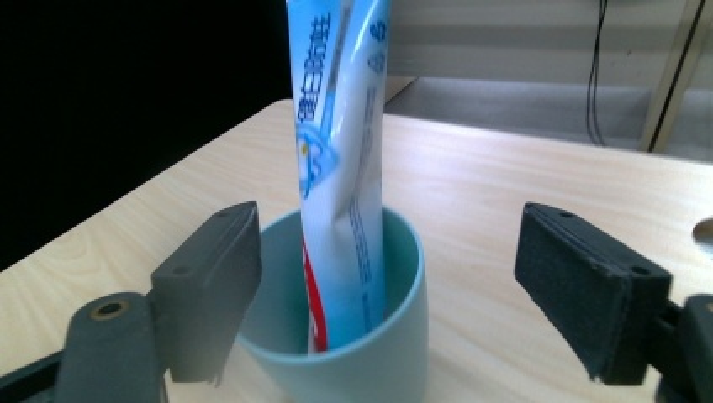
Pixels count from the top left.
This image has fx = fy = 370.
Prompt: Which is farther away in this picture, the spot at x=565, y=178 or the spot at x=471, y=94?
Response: spot at x=471, y=94

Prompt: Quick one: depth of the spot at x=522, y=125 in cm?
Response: 146.7

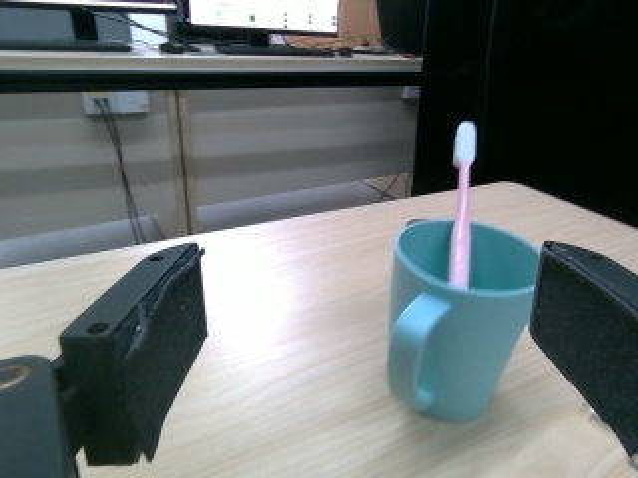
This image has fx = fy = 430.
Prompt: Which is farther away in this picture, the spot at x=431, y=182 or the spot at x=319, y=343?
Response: spot at x=431, y=182

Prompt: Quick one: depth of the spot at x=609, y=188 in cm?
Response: 106.6

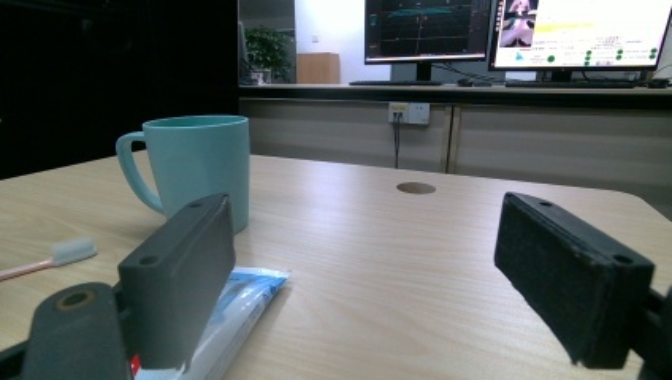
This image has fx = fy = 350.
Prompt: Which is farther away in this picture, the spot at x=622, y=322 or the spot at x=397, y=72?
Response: spot at x=397, y=72

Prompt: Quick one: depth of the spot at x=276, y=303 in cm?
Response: 21.9

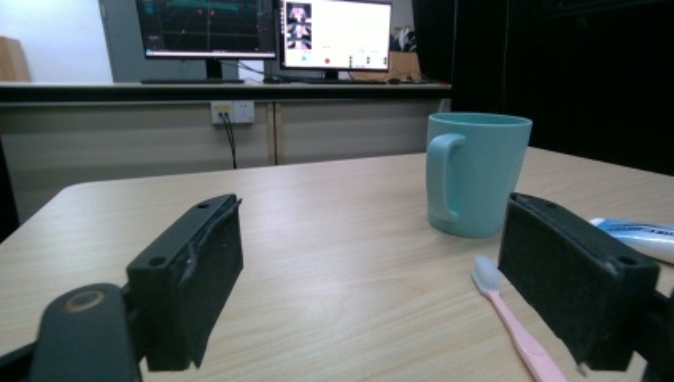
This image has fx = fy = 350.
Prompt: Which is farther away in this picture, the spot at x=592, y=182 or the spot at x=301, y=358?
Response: spot at x=592, y=182

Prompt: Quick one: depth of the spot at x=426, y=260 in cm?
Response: 27.1

